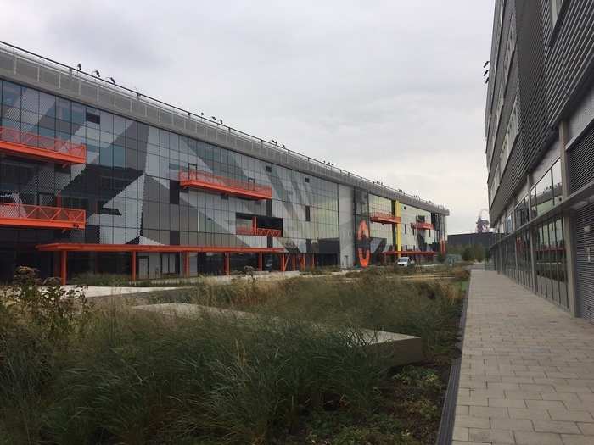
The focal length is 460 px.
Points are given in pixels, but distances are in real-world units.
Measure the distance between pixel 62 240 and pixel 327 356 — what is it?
2900 cm

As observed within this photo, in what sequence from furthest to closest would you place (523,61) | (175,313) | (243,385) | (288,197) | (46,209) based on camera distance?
(288,197) > (46,209) > (523,61) > (175,313) > (243,385)

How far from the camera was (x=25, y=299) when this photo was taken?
539cm

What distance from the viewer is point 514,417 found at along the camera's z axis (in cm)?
425

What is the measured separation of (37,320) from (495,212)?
3758 centimetres

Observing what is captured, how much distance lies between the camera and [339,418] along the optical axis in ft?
13.6

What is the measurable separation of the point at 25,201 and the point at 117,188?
21.2 feet

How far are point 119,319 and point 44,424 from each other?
5.11 ft

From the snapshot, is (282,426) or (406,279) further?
(406,279)

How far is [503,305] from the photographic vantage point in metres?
14.2

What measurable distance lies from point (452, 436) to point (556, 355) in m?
4.03

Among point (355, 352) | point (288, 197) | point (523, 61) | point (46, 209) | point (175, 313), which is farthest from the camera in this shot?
point (288, 197)

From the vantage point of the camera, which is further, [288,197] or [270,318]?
[288,197]

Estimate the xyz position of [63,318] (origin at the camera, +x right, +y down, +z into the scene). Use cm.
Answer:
(-273, 112, 540)

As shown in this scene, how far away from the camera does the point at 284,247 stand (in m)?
50.8

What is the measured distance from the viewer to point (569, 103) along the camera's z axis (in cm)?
952

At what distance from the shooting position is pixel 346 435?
12.3 feet

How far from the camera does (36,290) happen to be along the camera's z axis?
5.49 metres

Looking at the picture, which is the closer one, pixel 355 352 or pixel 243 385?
pixel 243 385

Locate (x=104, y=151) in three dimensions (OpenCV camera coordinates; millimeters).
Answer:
(-13447, -4987, 32312)

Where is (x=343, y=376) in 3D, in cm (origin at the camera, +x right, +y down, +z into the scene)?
(44, 146, 438)

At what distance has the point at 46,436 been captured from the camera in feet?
13.4

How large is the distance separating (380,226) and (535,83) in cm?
6267
